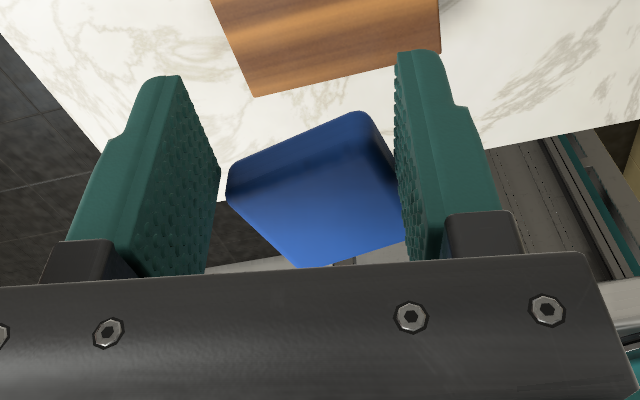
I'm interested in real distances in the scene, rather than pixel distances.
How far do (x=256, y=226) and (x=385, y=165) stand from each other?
0.150 feet

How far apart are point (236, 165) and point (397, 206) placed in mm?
51

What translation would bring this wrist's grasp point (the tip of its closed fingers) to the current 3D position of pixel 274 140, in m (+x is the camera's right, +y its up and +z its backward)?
(-0.038, 0.036, -0.324)

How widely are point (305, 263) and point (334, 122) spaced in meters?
0.055

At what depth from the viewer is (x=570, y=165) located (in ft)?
2.649

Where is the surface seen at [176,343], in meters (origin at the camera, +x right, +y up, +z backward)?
(-0.020, -0.020, -0.064)

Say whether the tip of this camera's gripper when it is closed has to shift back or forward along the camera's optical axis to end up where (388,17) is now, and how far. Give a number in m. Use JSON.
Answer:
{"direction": "forward", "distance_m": 0.171}

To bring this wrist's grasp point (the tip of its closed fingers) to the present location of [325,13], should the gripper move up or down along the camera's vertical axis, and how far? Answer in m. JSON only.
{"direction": "up", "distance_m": 0.098}

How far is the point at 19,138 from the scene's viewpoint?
1.606 meters

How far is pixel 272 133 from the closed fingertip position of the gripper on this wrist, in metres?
0.322

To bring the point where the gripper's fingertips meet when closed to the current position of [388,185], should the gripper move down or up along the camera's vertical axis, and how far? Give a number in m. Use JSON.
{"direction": "down", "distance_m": 0.018}

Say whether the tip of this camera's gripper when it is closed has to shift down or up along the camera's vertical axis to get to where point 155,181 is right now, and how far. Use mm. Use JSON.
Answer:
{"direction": "down", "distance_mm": 19}

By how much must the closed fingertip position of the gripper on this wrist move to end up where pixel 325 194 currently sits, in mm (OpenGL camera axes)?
(8, -21, -6)

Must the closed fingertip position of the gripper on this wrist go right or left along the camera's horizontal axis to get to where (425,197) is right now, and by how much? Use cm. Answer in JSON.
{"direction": "right", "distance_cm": 2.5}

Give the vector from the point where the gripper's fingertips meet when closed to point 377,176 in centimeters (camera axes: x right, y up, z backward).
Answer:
(2.3, -1.6, -0.1)

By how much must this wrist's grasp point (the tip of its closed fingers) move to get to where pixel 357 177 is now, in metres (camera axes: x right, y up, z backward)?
(0.017, -0.016, -0.001)

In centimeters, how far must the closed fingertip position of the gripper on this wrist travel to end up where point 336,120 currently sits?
1.1

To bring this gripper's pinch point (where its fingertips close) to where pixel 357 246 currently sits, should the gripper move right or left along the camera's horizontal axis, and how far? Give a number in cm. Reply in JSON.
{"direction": "right", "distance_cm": 1.9}

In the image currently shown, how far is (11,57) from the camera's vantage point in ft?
4.505

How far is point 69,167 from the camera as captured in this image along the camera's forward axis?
5.626 ft
